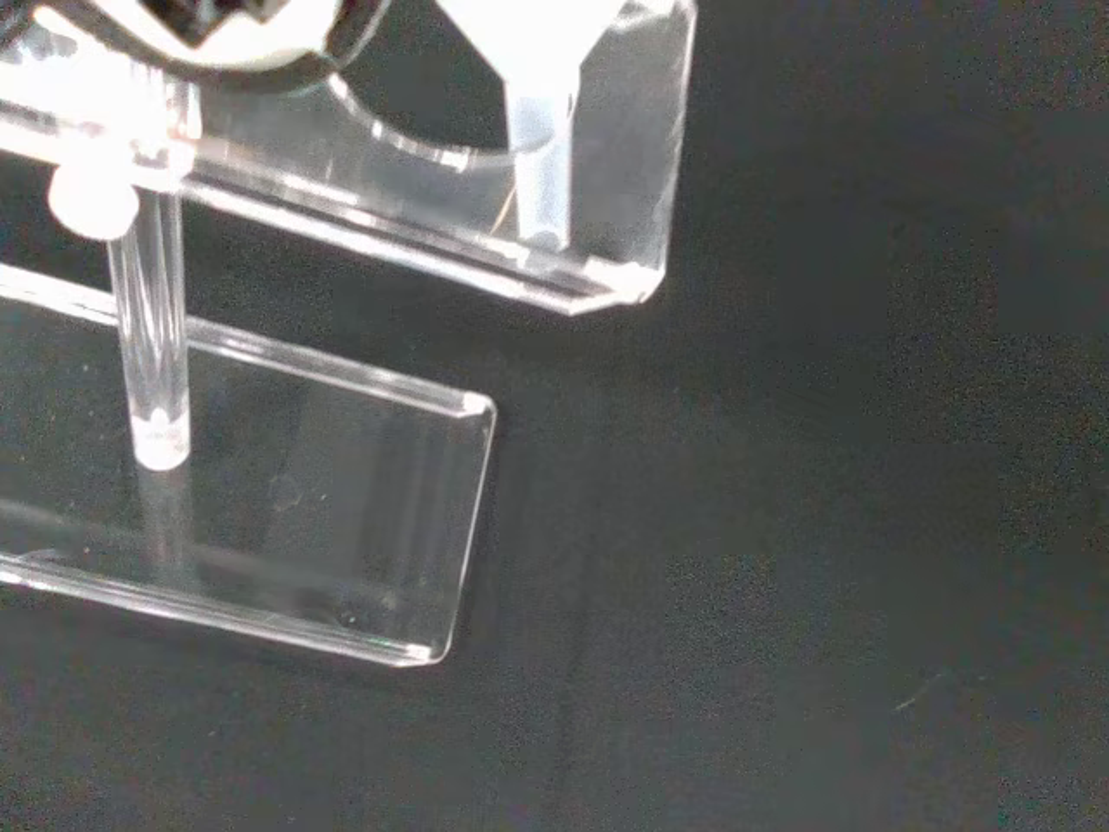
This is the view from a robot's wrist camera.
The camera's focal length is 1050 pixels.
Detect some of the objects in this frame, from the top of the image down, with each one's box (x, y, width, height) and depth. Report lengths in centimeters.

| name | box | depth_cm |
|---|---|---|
| clear acrylic rack | [0, 0, 695, 666] | 32.2 |
| white ball | [49, 165, 90, 76] | 18.9 |

